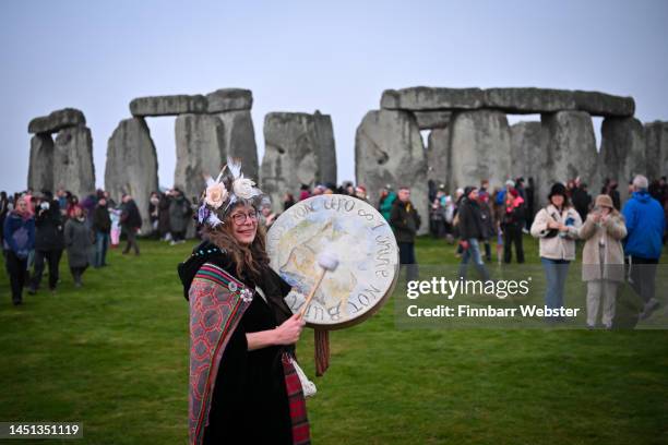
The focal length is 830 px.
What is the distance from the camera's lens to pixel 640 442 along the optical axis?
6180 mm

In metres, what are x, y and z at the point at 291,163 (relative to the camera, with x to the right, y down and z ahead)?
(-1.36, -1.92, 26.73)

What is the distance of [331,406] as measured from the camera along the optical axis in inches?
287

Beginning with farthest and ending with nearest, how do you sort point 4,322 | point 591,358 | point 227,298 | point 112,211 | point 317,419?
point 112,211 > point 4,322 > point 591,358 > point 317,419 > point 227,298

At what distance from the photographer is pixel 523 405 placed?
23.5 feet

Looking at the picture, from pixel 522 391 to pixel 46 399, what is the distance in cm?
434

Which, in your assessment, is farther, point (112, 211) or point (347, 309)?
point (112, 211)

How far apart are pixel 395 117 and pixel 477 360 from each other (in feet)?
54.6

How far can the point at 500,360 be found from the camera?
8875 mm

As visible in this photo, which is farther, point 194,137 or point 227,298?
point 194,137

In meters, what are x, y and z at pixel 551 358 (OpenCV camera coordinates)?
(2.34, 1.46, 8.91)

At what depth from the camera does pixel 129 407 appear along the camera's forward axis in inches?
287

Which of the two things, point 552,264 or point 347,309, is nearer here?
point 347,309

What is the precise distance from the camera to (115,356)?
30.6 feet

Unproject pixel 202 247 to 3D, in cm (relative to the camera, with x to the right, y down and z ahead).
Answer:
(-66, 12, 418)

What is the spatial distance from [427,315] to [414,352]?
2237mm

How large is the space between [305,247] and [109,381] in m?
4.44

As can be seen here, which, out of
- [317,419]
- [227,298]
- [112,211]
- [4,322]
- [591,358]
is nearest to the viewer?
[227,298]

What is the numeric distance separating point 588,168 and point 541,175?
4.62ft

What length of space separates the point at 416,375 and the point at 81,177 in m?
23.5

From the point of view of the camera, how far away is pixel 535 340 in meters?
9.89

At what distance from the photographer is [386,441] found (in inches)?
249

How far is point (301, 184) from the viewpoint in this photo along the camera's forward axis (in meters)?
26.0
